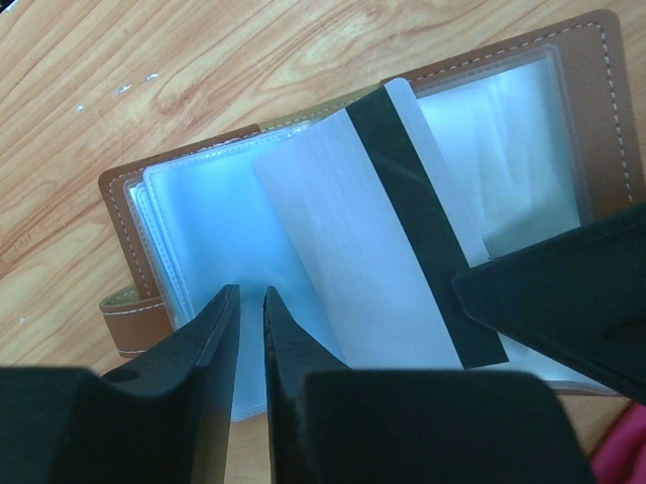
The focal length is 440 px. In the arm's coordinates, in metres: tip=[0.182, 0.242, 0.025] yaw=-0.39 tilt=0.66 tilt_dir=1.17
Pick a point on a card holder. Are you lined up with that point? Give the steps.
Card holder: pixel (579, 40)
Spot straight below the gripper: (248, 293)
Offset right in the image: about 0.106 m
Offset up in the image: about 0.084 m
Image right, in the arm's axes = (cos(yaw), sin(yaw)) = (cos(-0.39), sin(-0.39)) = (0.925, -0.380)
Image up, in the arm's axes = (-sin(yaw), cos(yaw)) = (0.380, 0.925)
Move = offset right * image right + offset up * image up = 0.106 * (0.925, -0.380) + 0.084 * (0.380, 0.925) = (0.130, 0.037) m
New position = tip + move = (0.182, 0.242) + (0.130, 0.037) = (0.312, 0.279) m
Length of the move = sqrt(0.130^2 + 0.037^2) = 0.135 m
Lined up (within 0.02 m)? 0.135 >= 0.02, so no
